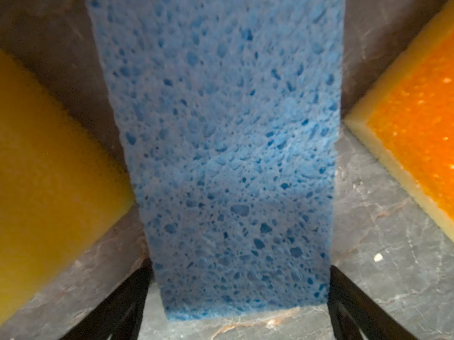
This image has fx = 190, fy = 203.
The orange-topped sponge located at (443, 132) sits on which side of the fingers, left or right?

right

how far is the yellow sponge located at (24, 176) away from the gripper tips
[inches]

3.4

